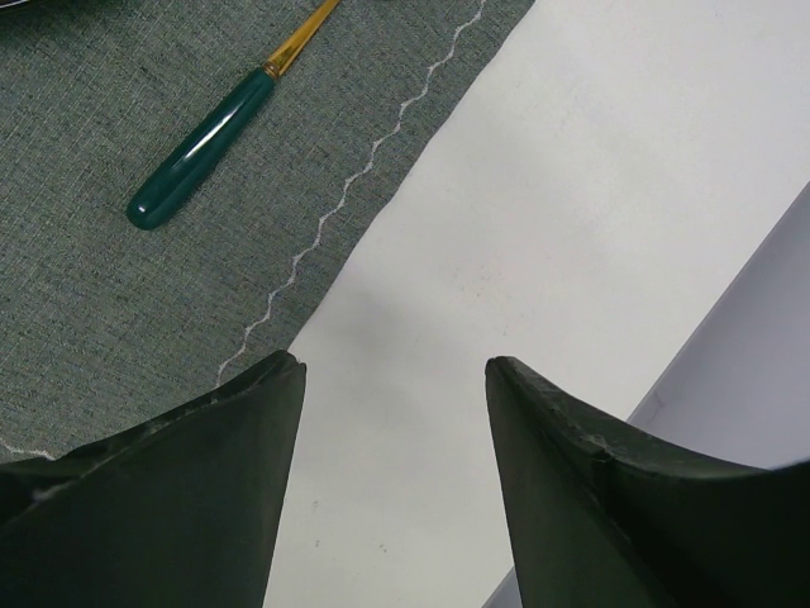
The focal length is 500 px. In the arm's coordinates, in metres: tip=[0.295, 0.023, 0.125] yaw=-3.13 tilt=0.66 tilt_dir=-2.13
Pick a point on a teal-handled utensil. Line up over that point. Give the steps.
Teal-handled utensil: pixel (193, 161)
Where the gripper would land: (310, 270)
Gap right in the picture ≈ -0.048 m
Gap up in the picture ≈ 0.054 m
Picture right, in the arm's axes = (cos(yaw), sin(yaw)) = (cos(-3.13), sin(-3.13)) = (-1.000, -0.012)
Picture up, in the arm's axes = (-sin(yaw), cos(yaw)) = (0.012, -1.000)
Move = gap right * picture right + gap up * picture up = -0.048 * (-1.000, -0.012) + 0.054 * (0.012, -1.000) = (0.049, -0.053) m
Goal = tip + move = (0.295, 0.023) + (0.049, -0.053) = (0.344, -0.030) m
Distance to move = sqrt(0.049^2 + (-0.053)^2) = 0.072 m
Lined up already (within 0.02 m)? 0.072 >= 0.02, so no
